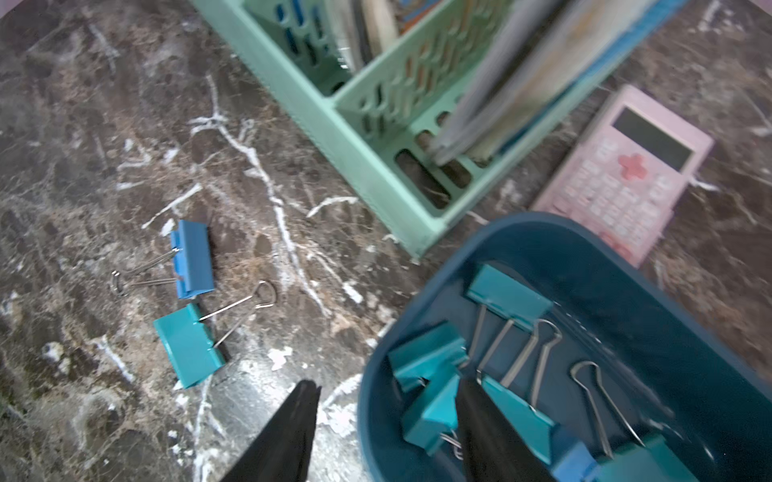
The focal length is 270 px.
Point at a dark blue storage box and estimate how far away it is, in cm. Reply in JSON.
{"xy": [682, 387], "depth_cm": 16.9}
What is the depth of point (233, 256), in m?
0.22
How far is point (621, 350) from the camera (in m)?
0.19
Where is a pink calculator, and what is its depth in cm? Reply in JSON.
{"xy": [639, 153], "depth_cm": 20.6}
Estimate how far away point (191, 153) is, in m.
0.23
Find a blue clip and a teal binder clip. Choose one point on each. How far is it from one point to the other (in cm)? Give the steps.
Blue clip: pixel (416, 358), depth ≈ 17.9 cm
Teal binder clip: pixel (196, 358), depth ≈ 19.1 cm
Gap in the image plane ≈ 15.4 cm
Depth gap = 19.1 − 17.9 = 1.2 cm
Total distance = √(gap in the image plane² + depth gap²) = √(15.4² + 1.2²) = 15.4 cm
